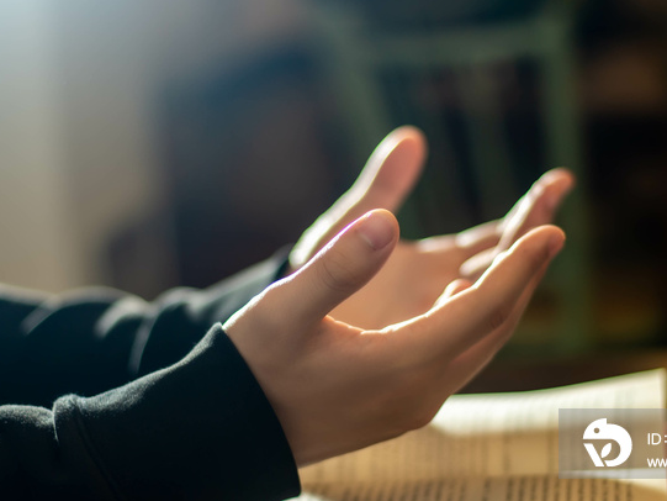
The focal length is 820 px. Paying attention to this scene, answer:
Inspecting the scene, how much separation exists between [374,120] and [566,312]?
43 cm

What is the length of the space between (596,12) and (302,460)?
1.52 metres

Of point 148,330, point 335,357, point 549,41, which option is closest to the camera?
point 335,357

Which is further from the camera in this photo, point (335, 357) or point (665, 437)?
point (665, 437)

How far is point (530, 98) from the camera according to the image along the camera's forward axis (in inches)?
66.7

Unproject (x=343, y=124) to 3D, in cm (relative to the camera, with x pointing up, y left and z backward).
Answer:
(28, -2, -178)

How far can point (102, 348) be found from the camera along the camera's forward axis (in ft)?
1.91

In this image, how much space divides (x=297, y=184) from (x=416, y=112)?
537 millimetres

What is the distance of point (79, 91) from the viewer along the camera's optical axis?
182 centimetres

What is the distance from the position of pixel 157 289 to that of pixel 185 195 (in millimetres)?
224

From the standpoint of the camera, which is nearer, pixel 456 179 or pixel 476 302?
pixel 476 302

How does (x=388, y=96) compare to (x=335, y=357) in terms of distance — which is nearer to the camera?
(x=335, y=357)

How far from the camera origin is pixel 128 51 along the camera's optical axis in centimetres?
185

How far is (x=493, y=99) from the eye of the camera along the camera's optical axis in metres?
1.58

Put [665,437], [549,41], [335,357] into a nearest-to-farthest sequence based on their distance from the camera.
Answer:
[335,357] → [665,437] → [549,41]

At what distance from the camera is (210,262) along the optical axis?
6.03 ft

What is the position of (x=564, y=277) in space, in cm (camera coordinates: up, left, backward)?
(-4, -37, -128)

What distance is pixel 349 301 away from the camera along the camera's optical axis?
609mm

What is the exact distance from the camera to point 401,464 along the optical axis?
1.63ft

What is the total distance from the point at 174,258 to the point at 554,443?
144 centimetres

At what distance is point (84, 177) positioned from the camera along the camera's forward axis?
1.80m

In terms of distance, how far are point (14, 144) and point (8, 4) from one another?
0.92 ft

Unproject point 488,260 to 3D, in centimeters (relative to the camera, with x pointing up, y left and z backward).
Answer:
(-1, -12, -61)
